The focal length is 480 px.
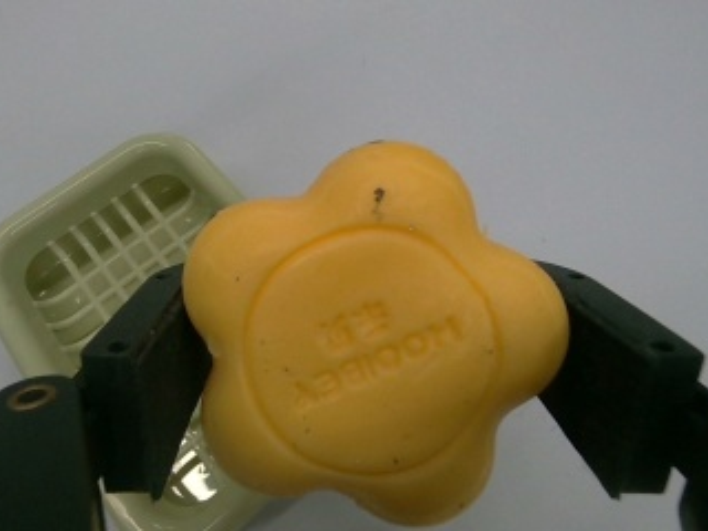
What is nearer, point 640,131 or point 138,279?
point 138,279

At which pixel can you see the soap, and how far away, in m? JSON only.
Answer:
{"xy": [375, 332], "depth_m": 0.066}

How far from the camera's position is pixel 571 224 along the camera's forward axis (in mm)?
198

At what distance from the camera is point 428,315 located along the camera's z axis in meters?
0.07

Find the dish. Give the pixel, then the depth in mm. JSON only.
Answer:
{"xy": [91, 275], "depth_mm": 160}

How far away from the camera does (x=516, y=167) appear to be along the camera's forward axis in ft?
0.68

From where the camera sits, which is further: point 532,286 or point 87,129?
point 87,129

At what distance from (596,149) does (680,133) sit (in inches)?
1.53

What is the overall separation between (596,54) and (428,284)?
221 millimetres

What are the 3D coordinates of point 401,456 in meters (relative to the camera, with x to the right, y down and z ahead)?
(0.006, 0.026, 0.066)

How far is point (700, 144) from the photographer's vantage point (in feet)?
0.71

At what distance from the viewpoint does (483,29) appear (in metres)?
0.24

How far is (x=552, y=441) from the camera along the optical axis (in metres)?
0.17

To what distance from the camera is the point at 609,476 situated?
0.249ft

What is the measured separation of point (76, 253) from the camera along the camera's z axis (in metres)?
0.16

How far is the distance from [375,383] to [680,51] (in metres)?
0.25

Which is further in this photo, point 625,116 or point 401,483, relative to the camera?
point 625,116

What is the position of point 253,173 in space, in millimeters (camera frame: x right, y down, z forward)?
(-42, -38, 198)

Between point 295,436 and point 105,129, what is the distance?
189 mm
